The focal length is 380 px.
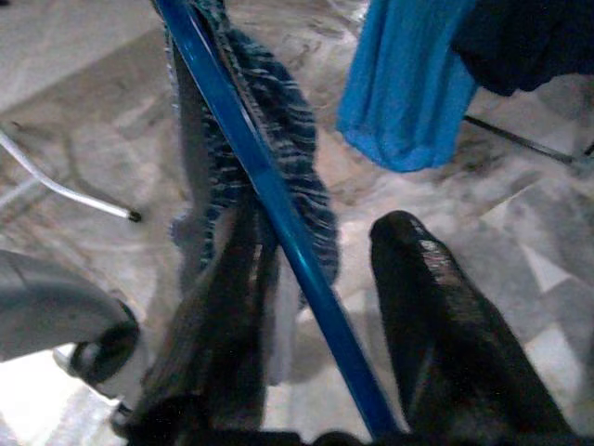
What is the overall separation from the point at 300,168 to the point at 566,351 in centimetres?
94.1

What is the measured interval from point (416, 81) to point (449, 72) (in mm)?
68

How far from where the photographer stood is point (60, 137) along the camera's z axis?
3.655 ft

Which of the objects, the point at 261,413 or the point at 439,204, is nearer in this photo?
the point at 261,413

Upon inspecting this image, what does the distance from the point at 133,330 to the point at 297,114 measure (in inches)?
15.43

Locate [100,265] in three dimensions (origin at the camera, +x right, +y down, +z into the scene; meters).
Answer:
(-0.464, 0.111, 0.886)

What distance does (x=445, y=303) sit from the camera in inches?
2.50

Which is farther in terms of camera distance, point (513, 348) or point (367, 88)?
point (367, 88)

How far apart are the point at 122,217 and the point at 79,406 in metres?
0.43

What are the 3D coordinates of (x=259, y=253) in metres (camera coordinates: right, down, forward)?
(-0.007, 0.007, 0.074)

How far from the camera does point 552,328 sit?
839 millimetres

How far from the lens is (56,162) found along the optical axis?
1061mm

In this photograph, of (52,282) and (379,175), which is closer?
(52,282)

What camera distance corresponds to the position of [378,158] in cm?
95.8

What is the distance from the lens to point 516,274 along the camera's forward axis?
90.2cm

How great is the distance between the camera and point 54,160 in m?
1.06

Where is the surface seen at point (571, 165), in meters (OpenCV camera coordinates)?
(0.778, -0.148, 1.068)

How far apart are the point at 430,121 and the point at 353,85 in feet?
0.65

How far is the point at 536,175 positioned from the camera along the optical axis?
108.1 cm

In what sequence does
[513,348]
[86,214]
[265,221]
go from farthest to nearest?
1. [86,214]
2. [265,221]
3. [513,348]

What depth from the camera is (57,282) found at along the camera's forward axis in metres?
0.33

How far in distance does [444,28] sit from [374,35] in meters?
0.14

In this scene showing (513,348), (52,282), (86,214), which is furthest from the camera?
(86,214)
